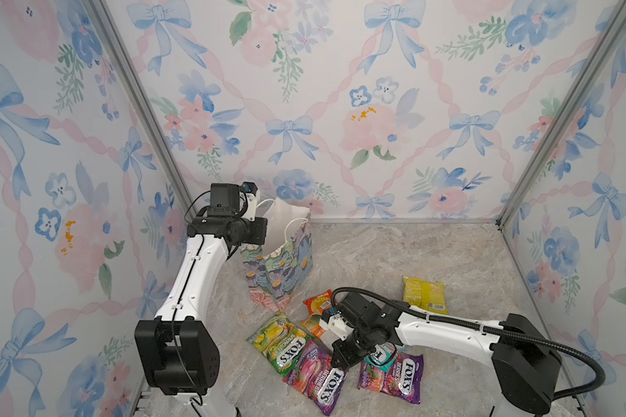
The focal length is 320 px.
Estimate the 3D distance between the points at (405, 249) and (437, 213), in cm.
23.1
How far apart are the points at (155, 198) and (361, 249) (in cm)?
69.2
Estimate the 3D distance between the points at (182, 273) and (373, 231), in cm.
80.2
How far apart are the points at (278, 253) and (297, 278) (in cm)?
17.9
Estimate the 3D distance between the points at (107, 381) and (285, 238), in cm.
54.5
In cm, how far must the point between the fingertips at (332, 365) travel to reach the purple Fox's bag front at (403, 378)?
18.9
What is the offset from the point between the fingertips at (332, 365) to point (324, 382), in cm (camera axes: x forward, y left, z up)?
-1.2, 2.0, -4.0
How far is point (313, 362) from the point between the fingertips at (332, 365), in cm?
5.0
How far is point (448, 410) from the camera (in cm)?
81.1
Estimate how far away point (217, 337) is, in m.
0.936
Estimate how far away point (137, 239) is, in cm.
89.9
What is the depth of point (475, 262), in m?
1.111
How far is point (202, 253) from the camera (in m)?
0.554
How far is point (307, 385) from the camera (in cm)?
81.6
